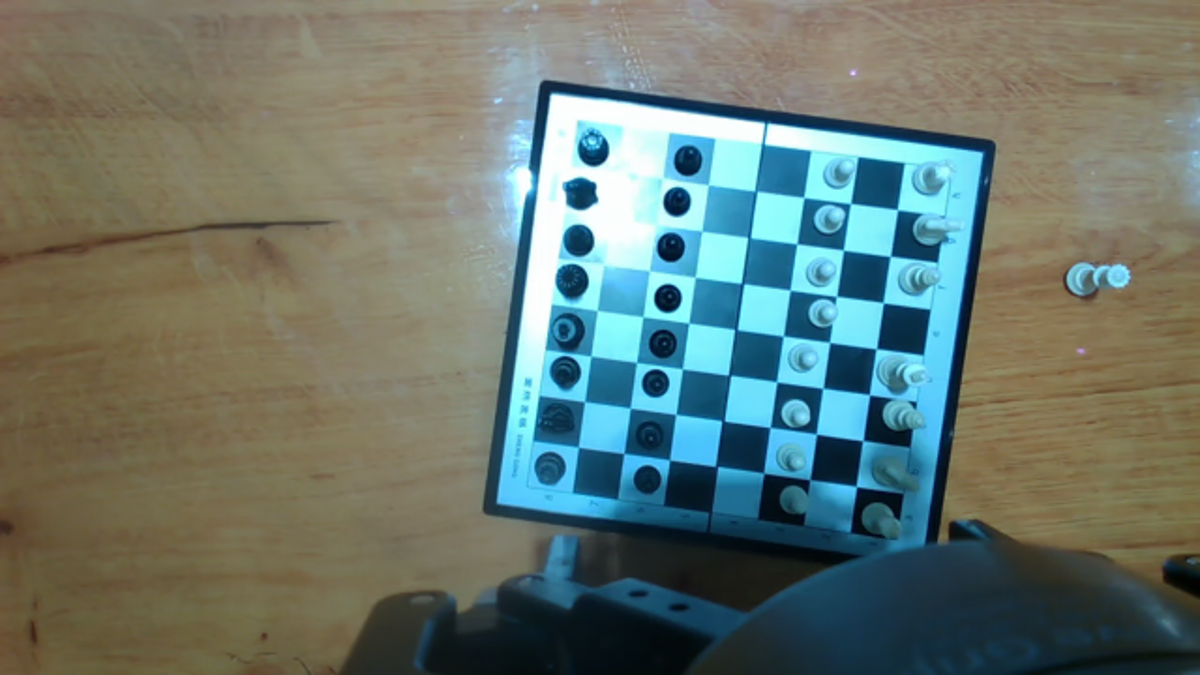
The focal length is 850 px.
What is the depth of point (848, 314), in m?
0.410
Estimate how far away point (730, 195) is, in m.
0.408
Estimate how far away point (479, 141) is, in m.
0.423
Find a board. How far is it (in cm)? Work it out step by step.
Location: (694, 479)
Opposite edges: (514, 296), (961, 357)
Apparent size = sqrt((961 - 514)**2 + (357 - 296)**2) = 451 px
True size ~ 21.9 cm
Distance from the camera = focal length * true size / apparent size = 850 * 21.9 / 451 = 41.3 cm
